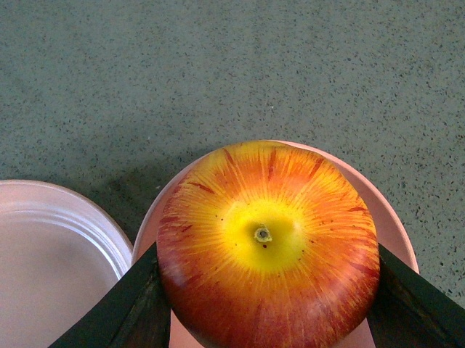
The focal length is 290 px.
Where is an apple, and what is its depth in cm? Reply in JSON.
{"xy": [267, 243], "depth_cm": 7.6}
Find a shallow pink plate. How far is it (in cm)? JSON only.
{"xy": [393, 237], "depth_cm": 13.7}
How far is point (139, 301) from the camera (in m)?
0.067
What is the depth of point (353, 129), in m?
0.231
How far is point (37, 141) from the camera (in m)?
0.231
